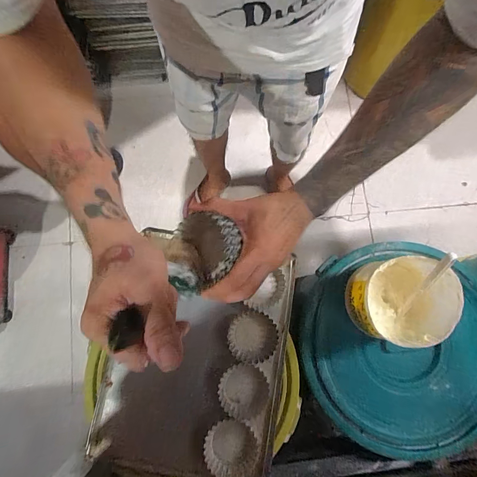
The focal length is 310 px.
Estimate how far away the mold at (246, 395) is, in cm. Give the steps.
Edges: (243, 363), (243, 420)
True size ≈ 11.1 cm
Size in the image = 420 - 363 = 57 px
Depth = focal length · true size / size in the image = 310 · 11.1 / 57 = 60.4 cm
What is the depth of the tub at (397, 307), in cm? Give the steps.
Edges: (344, 301), (464, 301)
True size ≈ 23.2 cm
Size in the image = 464 - 344 = 120 px
Depth = focal length · true size / size in the image = 310 · 23.2 / 120 = 59.9 cm
